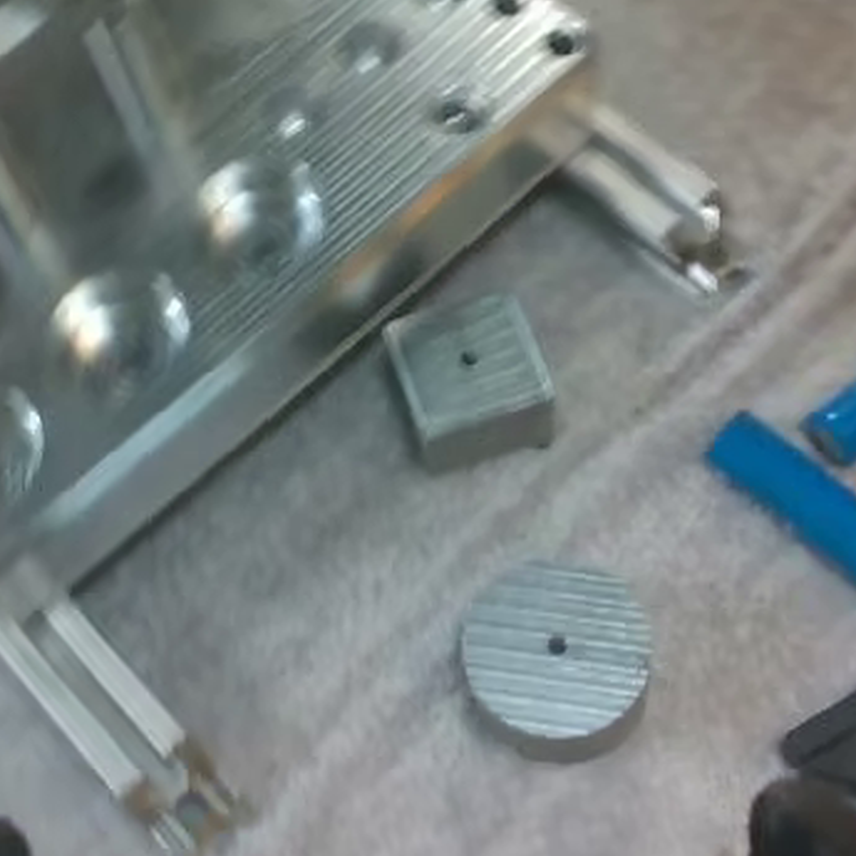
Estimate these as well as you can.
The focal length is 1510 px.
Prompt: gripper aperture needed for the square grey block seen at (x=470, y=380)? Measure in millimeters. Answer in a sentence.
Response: The square grey block seen at (x=470, y=380) measures 42 mm across.

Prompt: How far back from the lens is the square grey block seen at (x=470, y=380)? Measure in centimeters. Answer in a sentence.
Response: In this image, the depth of the square grey block seen at (x=470, y=380) is roughly 43.0 cm.

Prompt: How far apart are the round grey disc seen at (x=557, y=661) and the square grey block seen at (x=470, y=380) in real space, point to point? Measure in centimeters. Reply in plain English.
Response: Straight-line distance, the round grey disc seen at (x=557, y=661) to the square grey block seen at (x=470, y=380): 8.5 cm.

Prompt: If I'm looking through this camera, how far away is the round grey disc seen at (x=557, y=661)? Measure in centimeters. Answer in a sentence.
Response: From the lens, the round grey disc seen at (x=557, y=661) is about 39.4 cm away.

